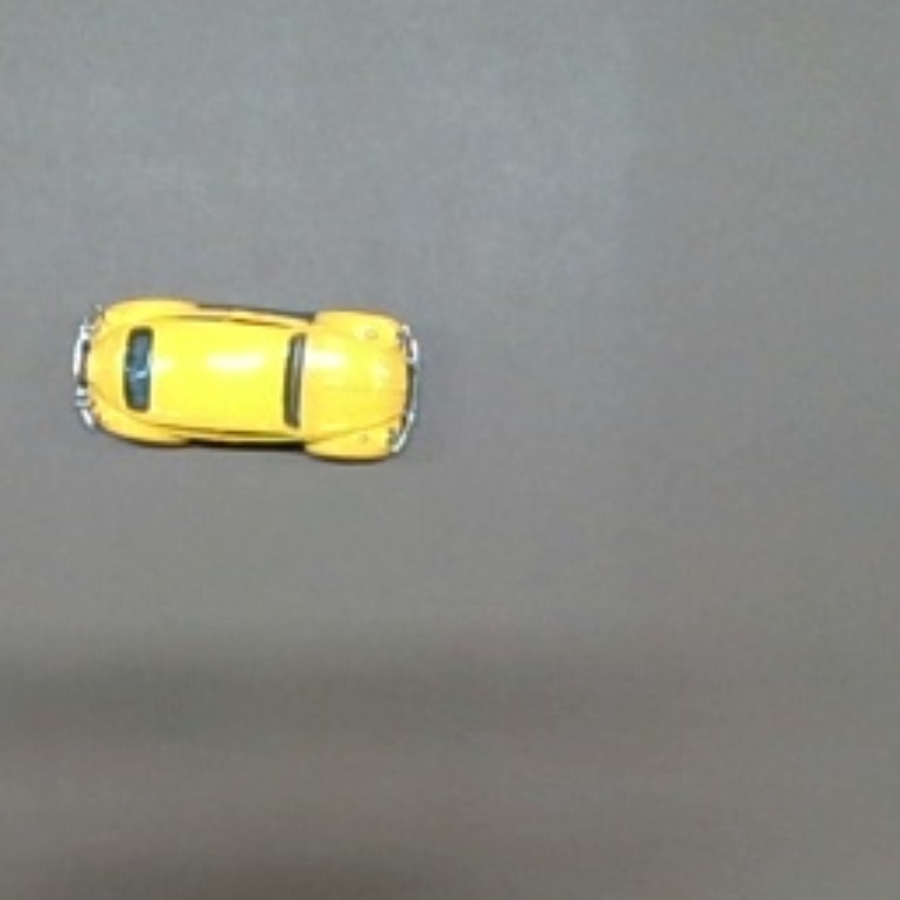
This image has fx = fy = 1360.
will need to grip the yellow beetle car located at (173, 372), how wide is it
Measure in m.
0.042 m
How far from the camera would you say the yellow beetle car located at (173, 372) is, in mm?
431 mm
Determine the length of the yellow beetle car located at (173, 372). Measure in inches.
4.4 in
